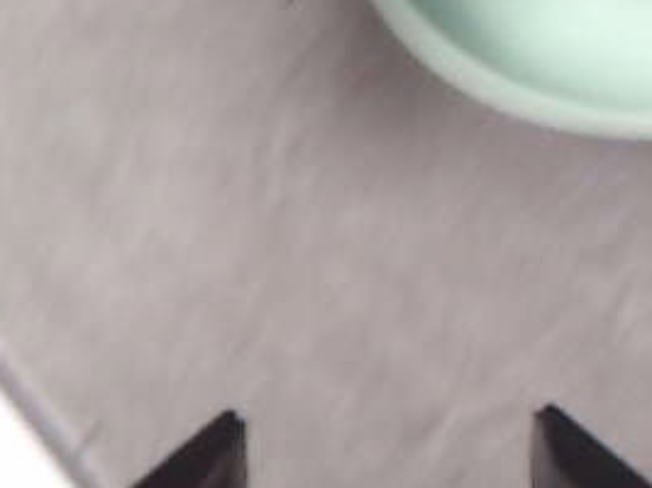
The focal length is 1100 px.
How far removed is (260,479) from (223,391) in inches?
1.14

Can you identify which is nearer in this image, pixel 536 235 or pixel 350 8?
pixel 536 235

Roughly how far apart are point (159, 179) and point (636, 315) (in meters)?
0.159

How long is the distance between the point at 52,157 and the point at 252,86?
0.246 feet

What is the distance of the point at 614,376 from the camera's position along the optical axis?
29.5 cm

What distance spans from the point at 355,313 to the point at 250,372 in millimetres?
36

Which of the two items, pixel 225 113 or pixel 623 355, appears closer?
pixel 623 355

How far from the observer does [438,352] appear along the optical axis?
0.314 m

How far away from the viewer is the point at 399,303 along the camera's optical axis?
323mm

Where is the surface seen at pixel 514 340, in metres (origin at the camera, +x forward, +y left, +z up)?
(0.308, -0.053, -0.027)

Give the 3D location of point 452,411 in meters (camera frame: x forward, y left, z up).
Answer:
(0.308, -0.035, -0.047)

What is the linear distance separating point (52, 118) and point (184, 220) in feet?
0.224

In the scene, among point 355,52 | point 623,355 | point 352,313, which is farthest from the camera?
point 355,52

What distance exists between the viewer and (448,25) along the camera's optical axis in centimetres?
33.8

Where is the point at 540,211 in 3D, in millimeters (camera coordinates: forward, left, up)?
(316, -62, 10)

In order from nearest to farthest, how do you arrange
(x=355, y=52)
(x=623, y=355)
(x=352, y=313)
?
(x=623, y=355) → (x=352, y=313) → (x=355, y=52)

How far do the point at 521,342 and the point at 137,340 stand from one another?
12.1cm

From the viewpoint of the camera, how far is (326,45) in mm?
357

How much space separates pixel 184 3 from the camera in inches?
14.97

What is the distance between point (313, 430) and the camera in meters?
0.321

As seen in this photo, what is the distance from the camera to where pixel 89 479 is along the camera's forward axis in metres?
0.342

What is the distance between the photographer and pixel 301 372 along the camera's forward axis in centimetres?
32.7

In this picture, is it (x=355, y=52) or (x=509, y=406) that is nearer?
(x=509, y=406)
